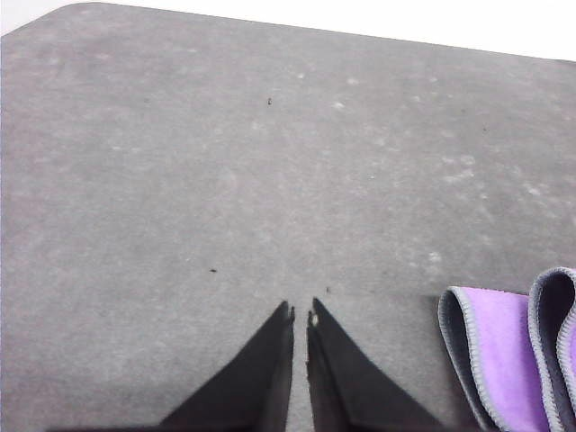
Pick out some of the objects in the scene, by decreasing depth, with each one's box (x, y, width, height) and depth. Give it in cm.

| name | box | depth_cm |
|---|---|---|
| purple cloth | [528, 267, 48, 165] | 22.8 |
| purple cloth | [443, 287, 106, 145] | 21.0 |

